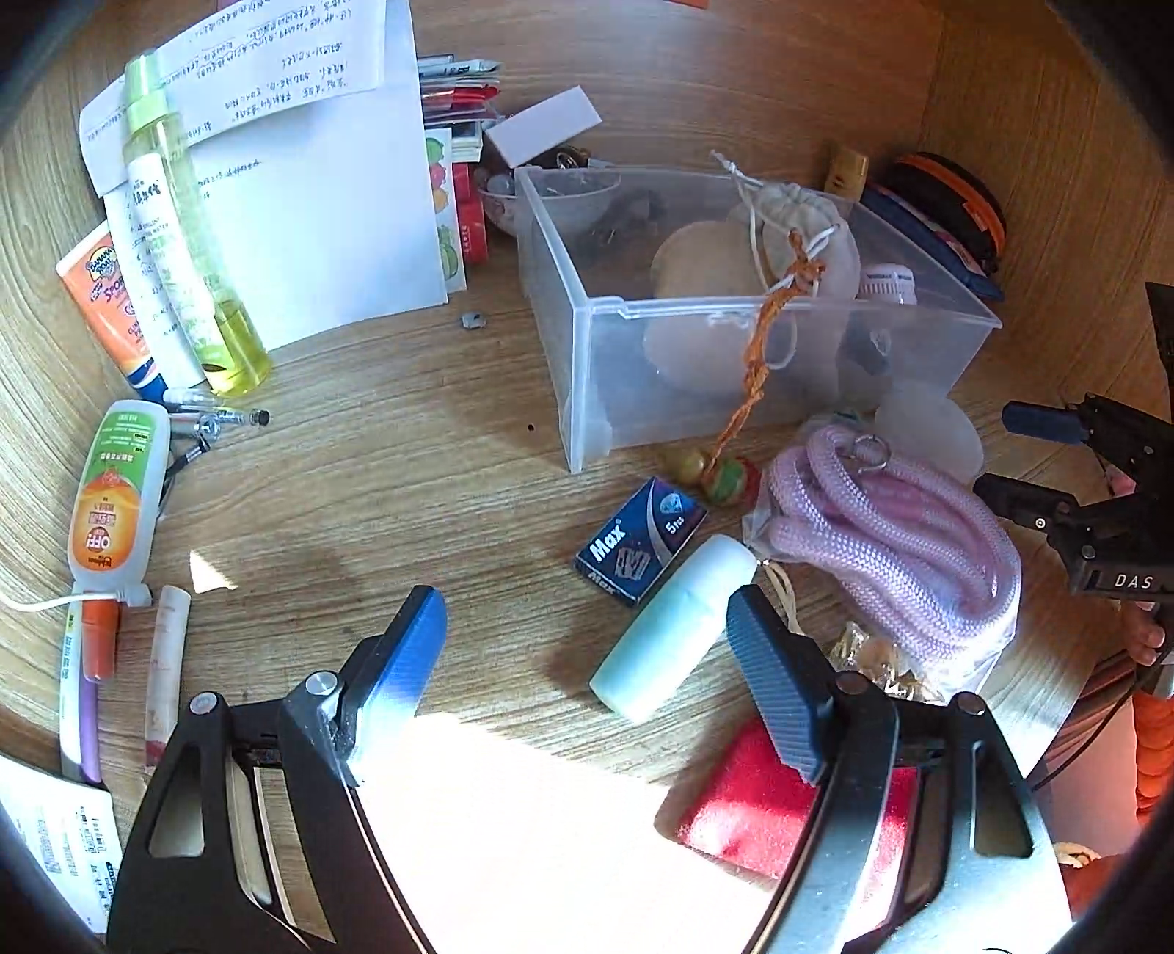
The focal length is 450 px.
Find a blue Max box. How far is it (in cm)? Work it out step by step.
Pixel: (639, 539)
Edges: (612, 516), (669, 563)
Size in the image = sqrt((669 - 612)^2 + (563 - 516)^2) = 74 px
Real size ≈ 2.6 cm
Distance = focal length * real size / size in the image = 450 * 2.6 / 74 = 15.8 cm
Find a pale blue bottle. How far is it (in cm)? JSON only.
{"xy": [672, 627], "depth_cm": 13.2}
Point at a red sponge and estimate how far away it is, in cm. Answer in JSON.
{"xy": [764, 808], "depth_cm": 10.1}
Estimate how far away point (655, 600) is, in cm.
14.1
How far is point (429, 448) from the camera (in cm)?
18.8
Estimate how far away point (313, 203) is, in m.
0.176
